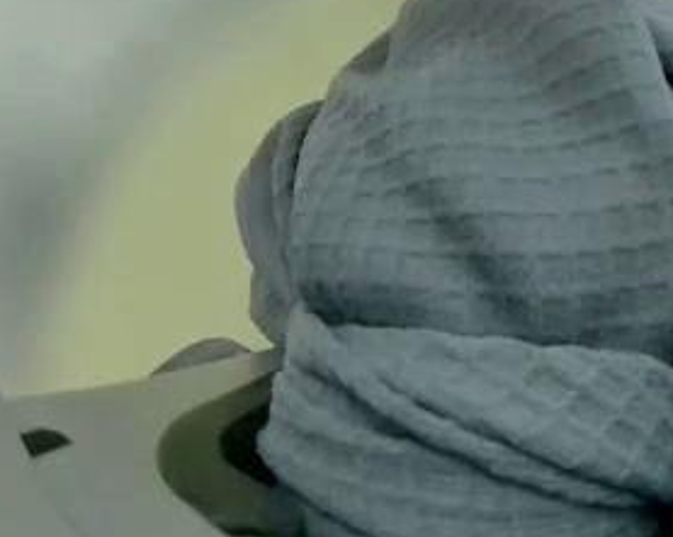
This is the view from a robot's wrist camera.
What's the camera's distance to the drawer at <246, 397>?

I can't find the drawer in this picture.

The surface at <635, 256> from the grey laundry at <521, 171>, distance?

2.8 centimetres

